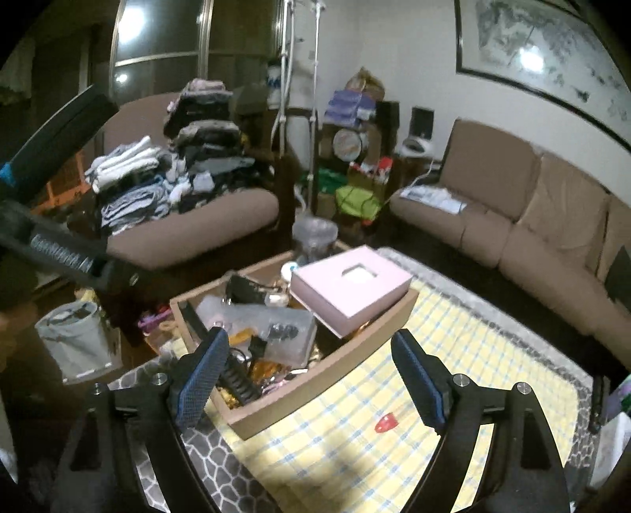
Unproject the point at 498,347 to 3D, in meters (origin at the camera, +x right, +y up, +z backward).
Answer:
(0.411, -0.183, -0.386)

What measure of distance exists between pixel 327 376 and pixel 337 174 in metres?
1.599

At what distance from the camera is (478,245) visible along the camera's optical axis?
85.2cm

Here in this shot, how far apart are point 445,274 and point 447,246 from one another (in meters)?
0.149

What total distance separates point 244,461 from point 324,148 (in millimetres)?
1906

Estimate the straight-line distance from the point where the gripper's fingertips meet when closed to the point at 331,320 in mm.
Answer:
194

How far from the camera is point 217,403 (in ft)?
0.748

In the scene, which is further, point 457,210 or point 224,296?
point 457,210

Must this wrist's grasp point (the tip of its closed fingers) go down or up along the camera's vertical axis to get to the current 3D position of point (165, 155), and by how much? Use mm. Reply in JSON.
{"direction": "up", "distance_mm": 440}

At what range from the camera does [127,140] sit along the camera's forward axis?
32.73 inches

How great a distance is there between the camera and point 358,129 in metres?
1.519

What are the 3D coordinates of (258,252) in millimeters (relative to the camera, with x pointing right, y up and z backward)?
(-218, 42, -1031)

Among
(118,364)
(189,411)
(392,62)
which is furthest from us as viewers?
(392,62)

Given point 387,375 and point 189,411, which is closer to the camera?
point 189,411

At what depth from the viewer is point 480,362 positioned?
36.2cm

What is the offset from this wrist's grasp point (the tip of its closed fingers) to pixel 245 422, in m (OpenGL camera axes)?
(-0.075, -0.148, -0.100)

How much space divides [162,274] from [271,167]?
60.2cm

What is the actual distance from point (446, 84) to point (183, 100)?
1720 millimetres

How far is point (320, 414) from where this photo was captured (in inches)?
11.97

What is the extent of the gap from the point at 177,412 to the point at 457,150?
1.765 meters

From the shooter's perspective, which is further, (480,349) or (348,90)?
(348,90)

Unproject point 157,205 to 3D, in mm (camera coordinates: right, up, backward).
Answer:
(-538, 203, -724)

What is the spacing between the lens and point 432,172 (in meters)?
1.309

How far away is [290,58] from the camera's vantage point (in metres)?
0.869

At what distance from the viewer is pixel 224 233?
0.842 meters

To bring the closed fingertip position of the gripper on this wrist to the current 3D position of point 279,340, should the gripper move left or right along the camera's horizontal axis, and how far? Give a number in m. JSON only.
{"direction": "left", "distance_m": 0.039}

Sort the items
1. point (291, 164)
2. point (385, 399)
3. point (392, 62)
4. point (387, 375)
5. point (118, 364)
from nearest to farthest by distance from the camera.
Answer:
point (385, 399), point (387, 375), point (118, 364), point (291, 164), point (392, 62)
